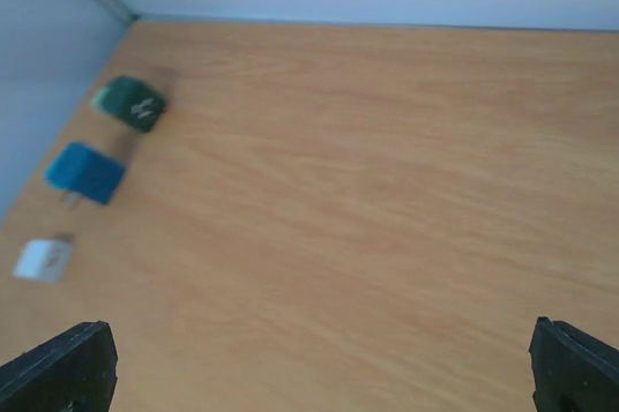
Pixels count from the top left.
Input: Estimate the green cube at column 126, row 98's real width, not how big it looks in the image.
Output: 5.7 centimeters
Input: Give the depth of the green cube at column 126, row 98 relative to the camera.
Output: 57.6 centimeters
